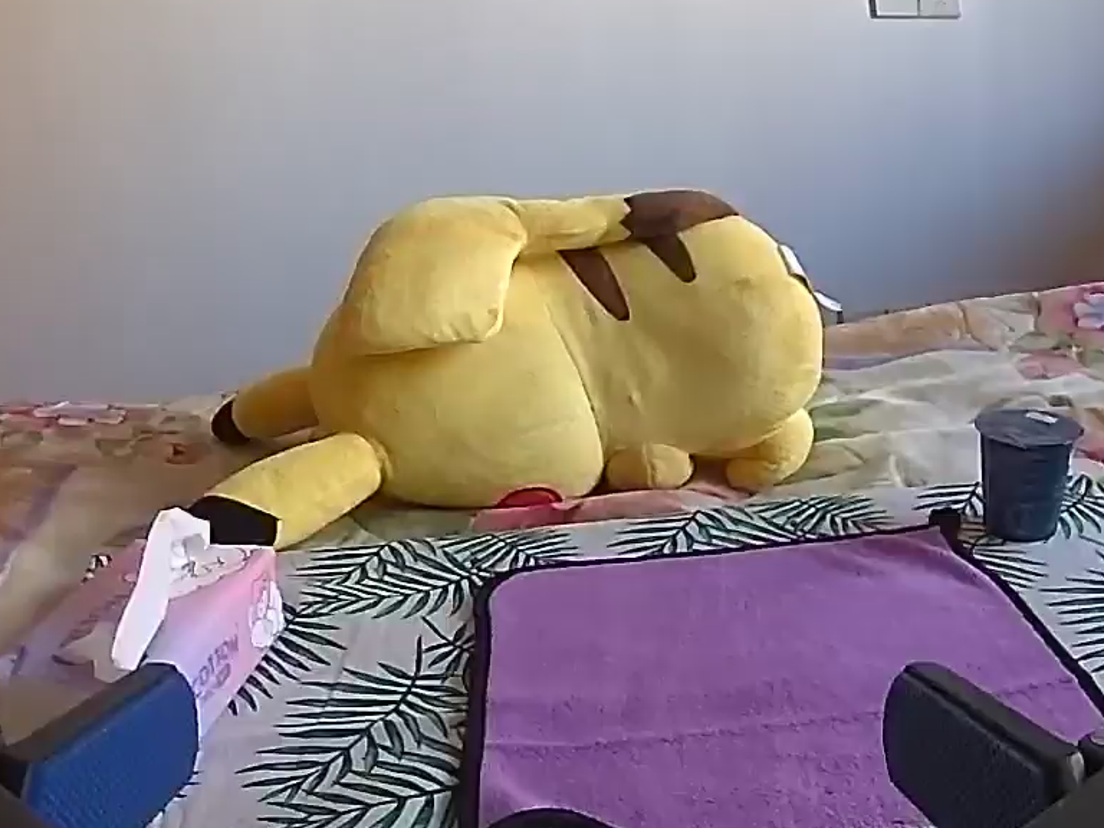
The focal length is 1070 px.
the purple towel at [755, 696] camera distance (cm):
47
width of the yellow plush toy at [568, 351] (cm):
21
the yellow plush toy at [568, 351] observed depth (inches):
31
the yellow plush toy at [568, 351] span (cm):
38
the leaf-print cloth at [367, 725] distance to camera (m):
0.48
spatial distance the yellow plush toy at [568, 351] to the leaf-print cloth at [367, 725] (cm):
37
